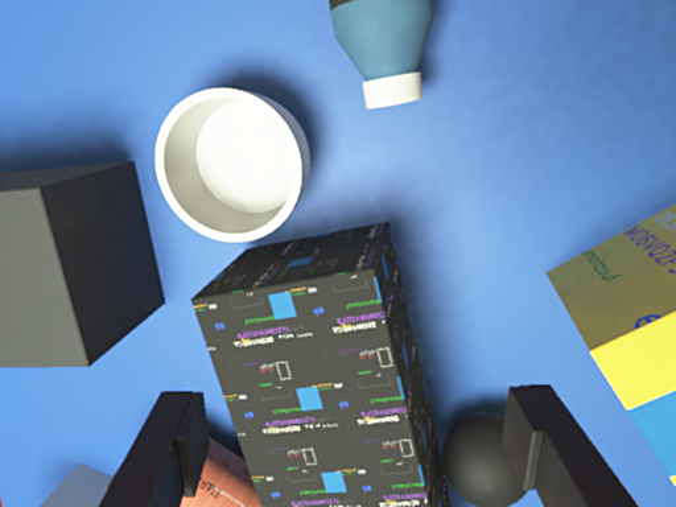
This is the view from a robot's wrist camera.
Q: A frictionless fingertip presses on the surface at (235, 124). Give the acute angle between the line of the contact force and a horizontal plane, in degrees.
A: Approximately 90 deg
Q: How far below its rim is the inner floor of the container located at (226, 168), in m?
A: Approximately 0.04 m
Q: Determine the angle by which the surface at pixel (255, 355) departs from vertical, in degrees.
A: Approximately 90 deg
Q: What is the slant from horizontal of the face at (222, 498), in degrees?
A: Approximately 55 deg
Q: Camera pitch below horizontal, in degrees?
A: Approximately 69 deg
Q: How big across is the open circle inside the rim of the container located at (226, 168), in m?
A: Approximately 0.07 m
